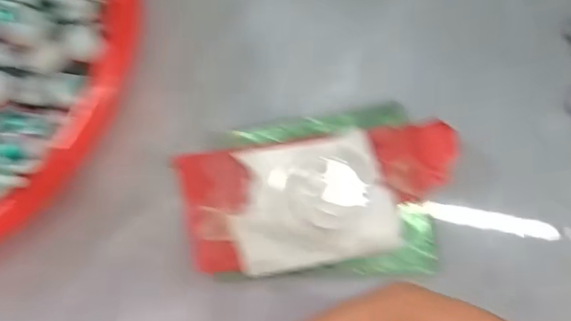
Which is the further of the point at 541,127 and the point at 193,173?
the point at 541,127

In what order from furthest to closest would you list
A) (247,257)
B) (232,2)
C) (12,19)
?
(232,2) > (247,257) > (12,19)

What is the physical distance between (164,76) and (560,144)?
0.545 feet

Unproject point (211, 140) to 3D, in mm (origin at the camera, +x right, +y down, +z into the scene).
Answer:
(-30, -8, 190)

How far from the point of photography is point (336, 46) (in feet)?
0.667

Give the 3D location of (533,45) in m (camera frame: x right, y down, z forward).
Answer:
(0.106, -0.049, 0.210)

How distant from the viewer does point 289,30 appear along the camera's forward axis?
0.204m

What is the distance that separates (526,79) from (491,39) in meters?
0.022

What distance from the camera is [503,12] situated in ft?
0.696

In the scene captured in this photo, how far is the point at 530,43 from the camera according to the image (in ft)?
0.687

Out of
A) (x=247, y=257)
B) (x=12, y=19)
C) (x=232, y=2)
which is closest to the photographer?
(x=12, y=19)

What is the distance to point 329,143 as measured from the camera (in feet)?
0.618

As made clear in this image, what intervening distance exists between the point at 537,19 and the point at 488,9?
0.069ft

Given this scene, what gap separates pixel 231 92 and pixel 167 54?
0.104 ft

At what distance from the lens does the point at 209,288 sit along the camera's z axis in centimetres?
17.9

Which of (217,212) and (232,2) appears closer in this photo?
(217,212)

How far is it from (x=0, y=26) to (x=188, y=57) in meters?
0.072

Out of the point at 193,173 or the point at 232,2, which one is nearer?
the point at 193,173

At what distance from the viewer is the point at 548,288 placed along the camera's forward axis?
18.9 centimetres

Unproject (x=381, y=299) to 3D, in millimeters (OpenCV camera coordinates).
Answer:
(25, 36, 127)

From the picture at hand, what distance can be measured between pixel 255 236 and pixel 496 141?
109 mm

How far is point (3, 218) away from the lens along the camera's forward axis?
15.3 centimetres

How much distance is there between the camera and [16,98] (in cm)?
15.9
